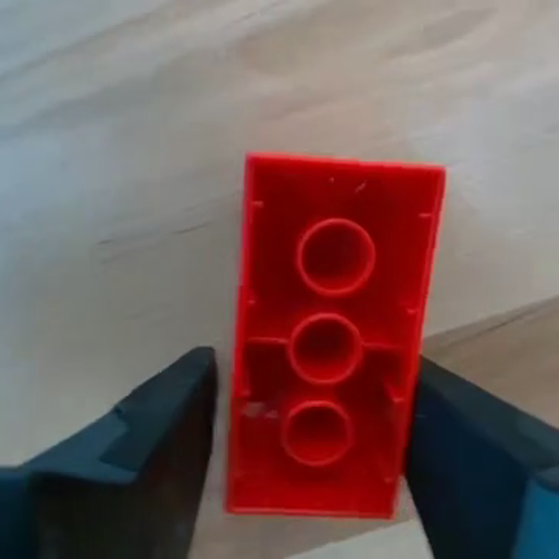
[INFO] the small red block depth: 8.4 centimeters
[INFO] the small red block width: 3.1 centimeters
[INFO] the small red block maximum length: 6.4 centimeters
